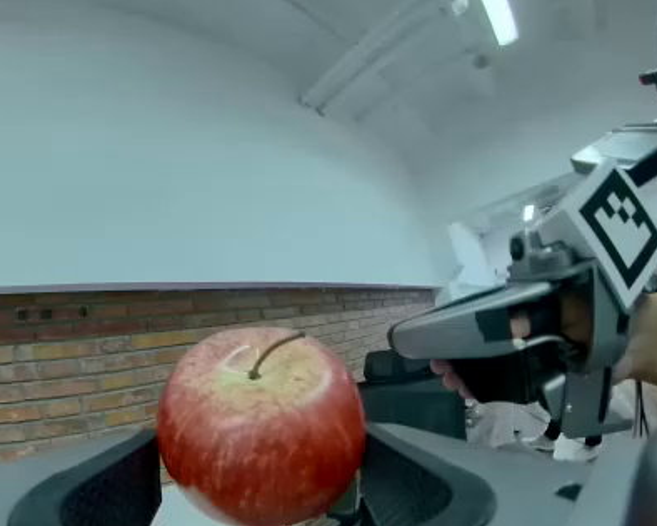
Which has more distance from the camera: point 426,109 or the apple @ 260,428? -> Point 426,109.
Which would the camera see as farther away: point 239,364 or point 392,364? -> Point 392,364.
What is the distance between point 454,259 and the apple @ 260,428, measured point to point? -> About 3175 millimeters.
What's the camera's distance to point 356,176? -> About 1871 millimeters.
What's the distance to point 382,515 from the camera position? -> About 58 millimeters.
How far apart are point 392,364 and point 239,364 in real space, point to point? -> About 1187 millimeters.
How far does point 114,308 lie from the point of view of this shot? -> About 589 millimeters.
